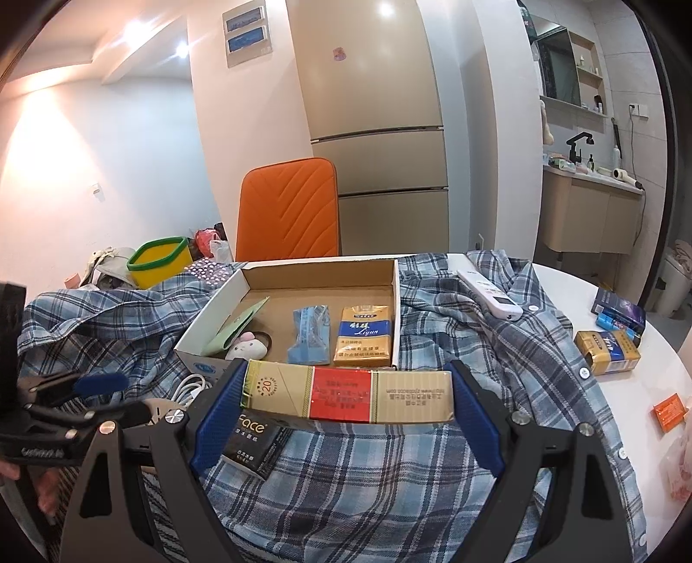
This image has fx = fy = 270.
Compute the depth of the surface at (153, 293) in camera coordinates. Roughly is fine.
36 cm
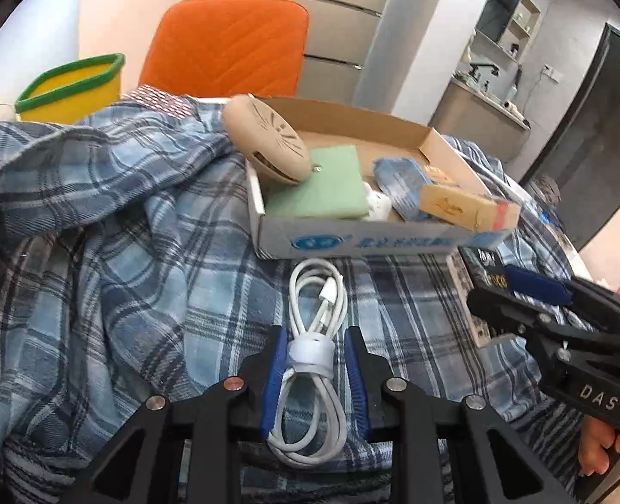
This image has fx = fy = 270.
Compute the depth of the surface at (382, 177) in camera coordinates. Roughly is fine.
24 cm
